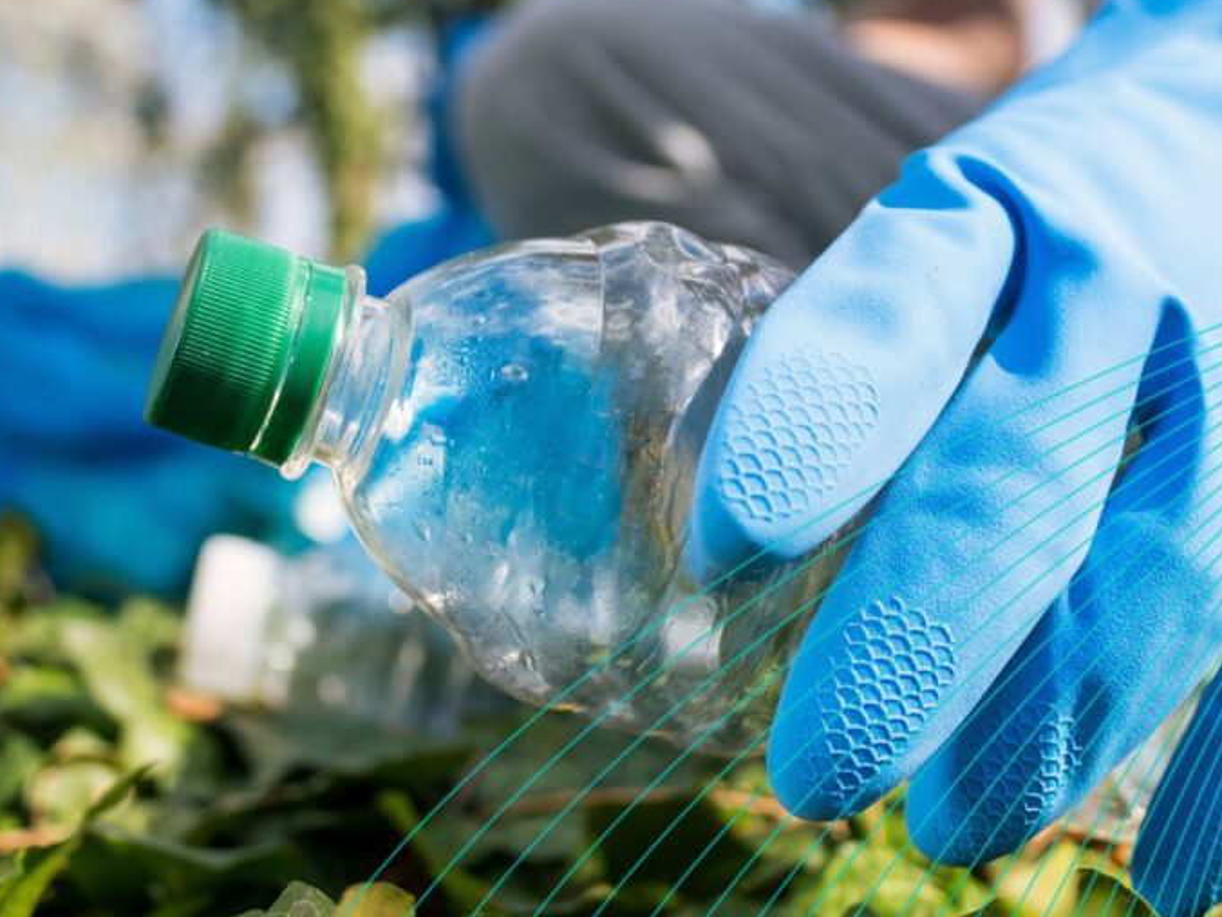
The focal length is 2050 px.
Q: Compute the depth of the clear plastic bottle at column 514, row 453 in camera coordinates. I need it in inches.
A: 13.3
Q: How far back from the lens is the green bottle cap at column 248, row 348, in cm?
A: 31.4
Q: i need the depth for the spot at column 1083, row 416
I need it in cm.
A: 32.1
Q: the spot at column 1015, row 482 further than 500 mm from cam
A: no
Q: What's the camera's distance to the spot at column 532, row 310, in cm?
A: 34.7
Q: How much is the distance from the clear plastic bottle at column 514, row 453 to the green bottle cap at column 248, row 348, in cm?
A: 4.9
